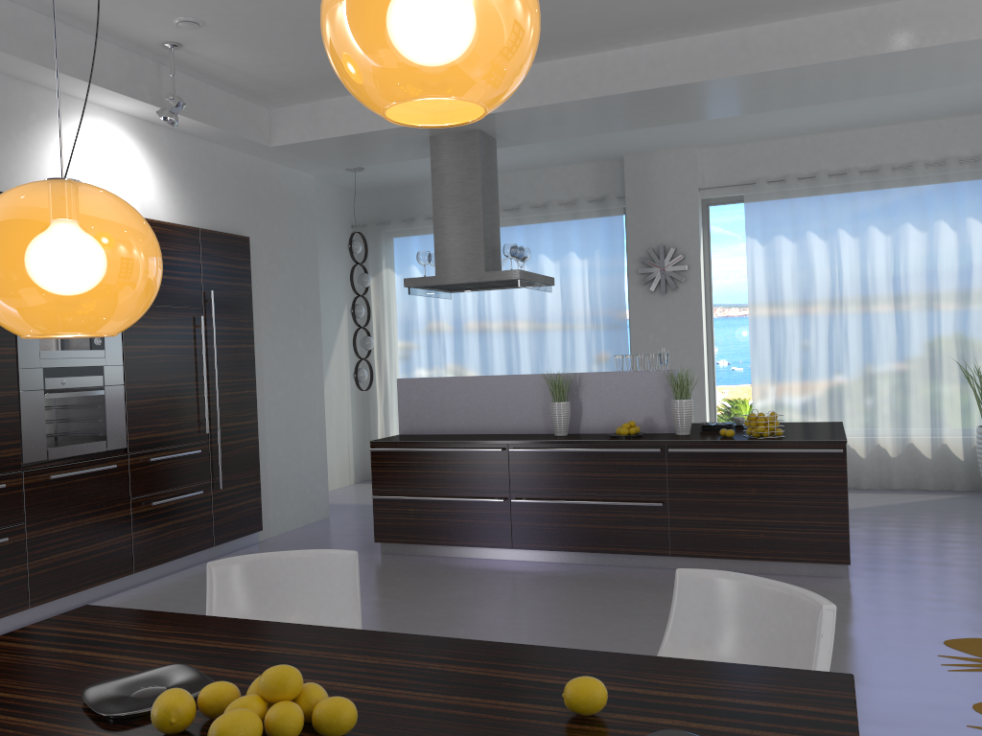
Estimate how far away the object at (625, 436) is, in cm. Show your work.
Endpoints: (608, 435), (642, 436)
Real size ≈ 23.6 cm
Size in pixels = √((642 − 608)² + (436 − 435)²) = 34 px
Focal length ≈ 850 px
Depth = focal length × real size / size in pixels = 850 × 23.6 / 34 = 590.0 cm
